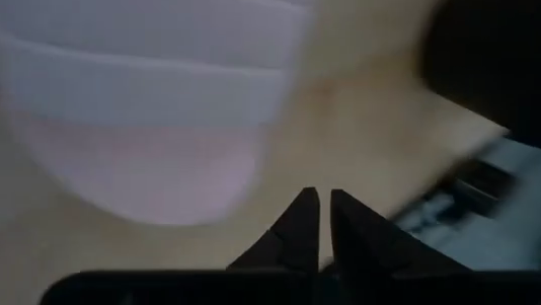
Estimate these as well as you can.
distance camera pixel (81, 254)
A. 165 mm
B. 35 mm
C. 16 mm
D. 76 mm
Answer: A
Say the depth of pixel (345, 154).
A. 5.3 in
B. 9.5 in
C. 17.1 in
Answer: B
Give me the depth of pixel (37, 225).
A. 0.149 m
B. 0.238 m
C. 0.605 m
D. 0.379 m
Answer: A
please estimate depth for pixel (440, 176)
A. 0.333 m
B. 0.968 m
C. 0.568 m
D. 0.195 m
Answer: A
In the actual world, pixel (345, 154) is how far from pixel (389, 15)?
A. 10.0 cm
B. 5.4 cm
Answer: A
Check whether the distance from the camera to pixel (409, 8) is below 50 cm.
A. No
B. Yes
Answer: B
